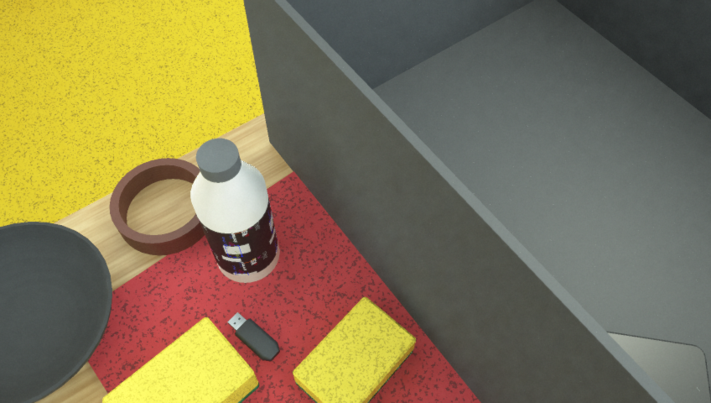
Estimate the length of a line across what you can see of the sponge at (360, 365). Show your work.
Physical size ≈ 5.9 cm
Edges: (328, 335), (382, 386)
Size in pixels = √((382 − 328)² + (386 − 335)²) = 74 px
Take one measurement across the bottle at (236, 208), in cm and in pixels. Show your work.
Physical size ≈ 5.5 cm
Edges: (201, 223), (267, 196)
Size in pixels = √((267 − 201)² + (223 − 196)²) = 71 px
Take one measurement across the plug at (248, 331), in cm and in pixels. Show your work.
Physical size ≈ 5.1 cm
Edges: (232, 317), (275, 356)
Size in pixels = √((275 − 232)² + (356 − 317)²) = 58 px
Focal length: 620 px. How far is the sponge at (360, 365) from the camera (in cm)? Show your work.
Distance from the camera = focal length × physical size / size in pixels = 620 × 5.9 / 74 = 49.4 cm
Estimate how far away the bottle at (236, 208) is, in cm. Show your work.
Distance from the camera = focal length × physical size / size in pixels = 620 × 5.5 / 71 = 48.0 cm
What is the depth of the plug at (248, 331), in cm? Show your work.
Distance from the camera = focal length × physical size / size in pixels = 620 × 5.1 / 58 = 54.5 cm
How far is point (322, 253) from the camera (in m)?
0.572
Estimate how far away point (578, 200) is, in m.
0.603
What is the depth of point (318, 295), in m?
0.550
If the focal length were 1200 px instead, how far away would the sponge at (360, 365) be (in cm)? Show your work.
Distance from the camera = focal length × physical size / size in pixels = 1200 × 5.9 / 74 = 95.7 cm
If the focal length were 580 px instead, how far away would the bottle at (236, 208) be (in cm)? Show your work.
Distance from the camera = focal length × physical size / size in pixels = 580 × 5.5 / 71 = 44.9 cm
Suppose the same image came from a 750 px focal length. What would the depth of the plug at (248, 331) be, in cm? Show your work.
Distance from the camera = focal length × physical size / size in pixels = 750 × 5.1 / 58 = 65.9 cm
